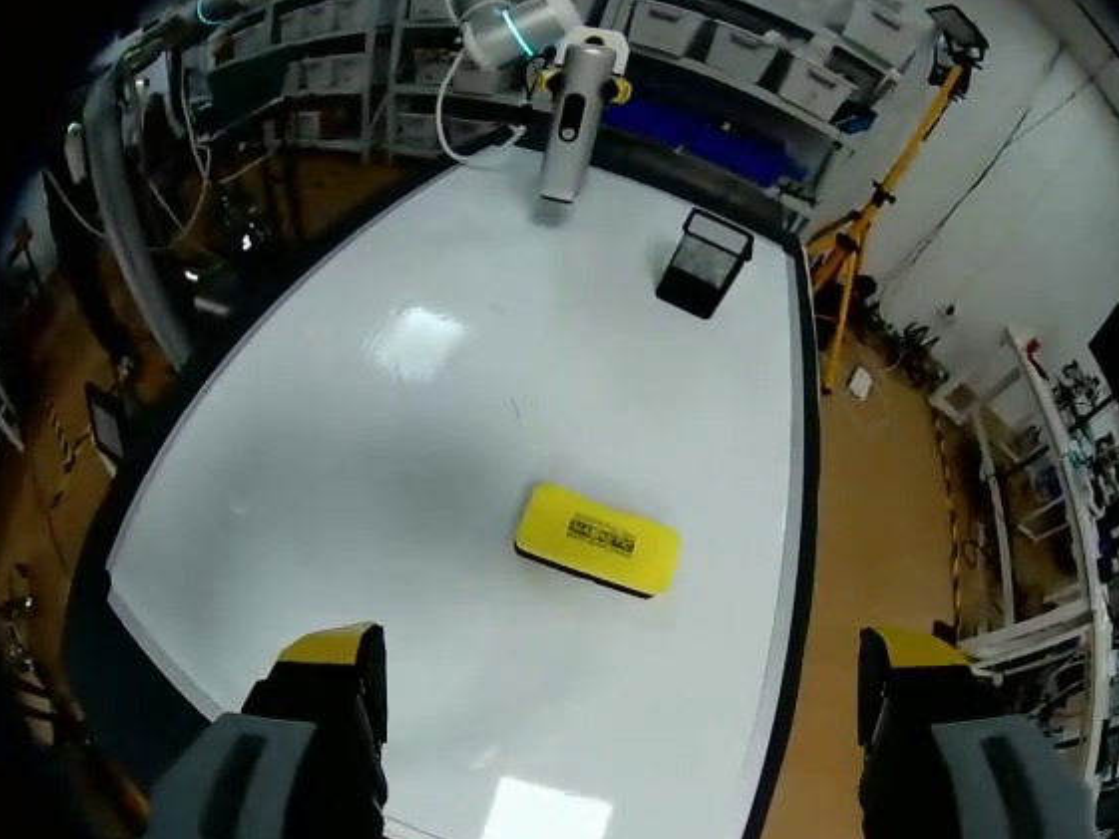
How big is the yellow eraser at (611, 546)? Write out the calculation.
True size ≈ 11.0 cm
Endpoints: (522, 514), (672, 569)
Size in pixels = √((672 − 522)² + (569 − 514)²) = 160 px
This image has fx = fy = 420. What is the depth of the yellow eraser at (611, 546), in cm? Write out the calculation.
Depth = focal length × true size / size in pixels = 420 × 11.0 / 160 = 28.9 cm
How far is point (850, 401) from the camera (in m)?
1.77
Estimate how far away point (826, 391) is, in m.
1.74
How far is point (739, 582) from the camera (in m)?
0.32
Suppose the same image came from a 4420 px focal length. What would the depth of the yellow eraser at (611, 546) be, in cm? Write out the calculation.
Depth = focal length × true size / size in pixels = 4420 × 11.0 / 160 = 303.9 cm
